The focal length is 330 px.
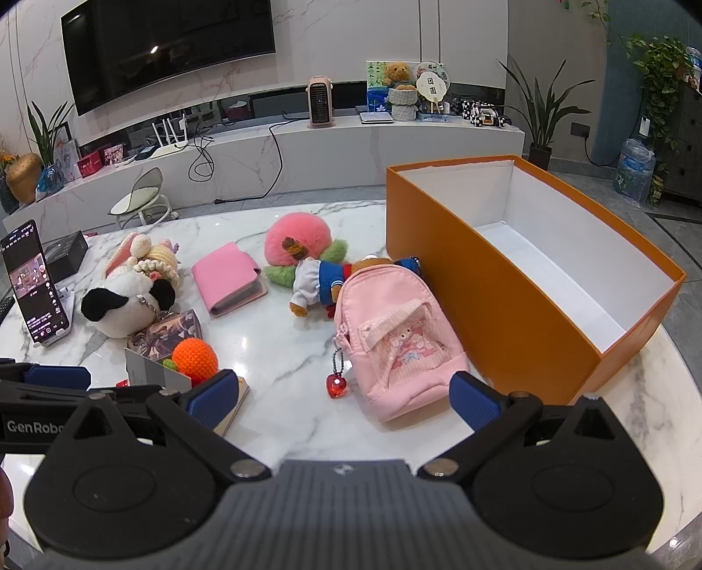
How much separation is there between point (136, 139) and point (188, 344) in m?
1.875

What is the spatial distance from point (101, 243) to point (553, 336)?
737mm

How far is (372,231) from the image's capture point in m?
0.472

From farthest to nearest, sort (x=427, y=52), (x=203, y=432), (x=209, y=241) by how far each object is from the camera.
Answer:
(x=427, y=52)
(x=209, y=241)
(x=203, y=432)

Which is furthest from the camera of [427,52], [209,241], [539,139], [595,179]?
[595,179]

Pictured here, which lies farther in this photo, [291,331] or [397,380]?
[291,331]

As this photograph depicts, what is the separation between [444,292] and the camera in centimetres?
31.4

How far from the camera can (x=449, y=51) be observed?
127.3cm

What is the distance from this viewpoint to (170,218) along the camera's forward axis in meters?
1.416

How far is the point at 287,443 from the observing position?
247mm

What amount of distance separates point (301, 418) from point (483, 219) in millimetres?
377

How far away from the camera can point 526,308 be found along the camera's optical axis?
20.5cm

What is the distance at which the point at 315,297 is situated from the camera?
32.5 cm

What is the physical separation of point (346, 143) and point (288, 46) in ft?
2.010

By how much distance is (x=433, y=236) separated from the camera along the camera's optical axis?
0.305 metres

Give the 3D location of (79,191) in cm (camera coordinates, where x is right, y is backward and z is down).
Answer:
(-155.3, -138.0, -60.7)

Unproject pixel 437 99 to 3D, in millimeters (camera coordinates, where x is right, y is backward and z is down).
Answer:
(449, -1355, -952)

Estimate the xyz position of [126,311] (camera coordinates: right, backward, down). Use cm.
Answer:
(-22.7, -28.7, 1.7)

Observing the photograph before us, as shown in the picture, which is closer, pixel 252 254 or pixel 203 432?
pixel 203 432

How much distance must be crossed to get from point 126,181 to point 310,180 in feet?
3.323

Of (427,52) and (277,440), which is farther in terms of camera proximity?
(427,52)

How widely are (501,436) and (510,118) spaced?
1.986 m

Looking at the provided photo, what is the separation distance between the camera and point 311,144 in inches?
54.30
